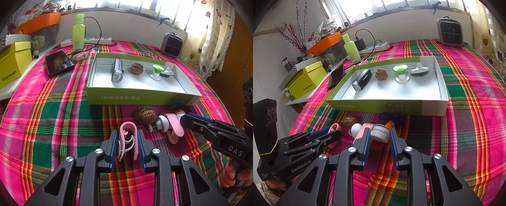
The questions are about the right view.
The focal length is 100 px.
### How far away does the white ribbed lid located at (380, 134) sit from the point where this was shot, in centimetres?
Looks like 12.0 cm.

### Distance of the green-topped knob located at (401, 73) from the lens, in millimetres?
Roughly 200 mm from the viewpoint.

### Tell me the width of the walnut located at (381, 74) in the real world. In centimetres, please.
Somewhere near 3.0 cm.

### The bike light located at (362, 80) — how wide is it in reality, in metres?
About 0.033 m.

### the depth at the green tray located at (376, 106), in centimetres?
Depth: 15.9 cm.

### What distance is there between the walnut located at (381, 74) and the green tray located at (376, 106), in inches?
Around 3.9 in, point to point.

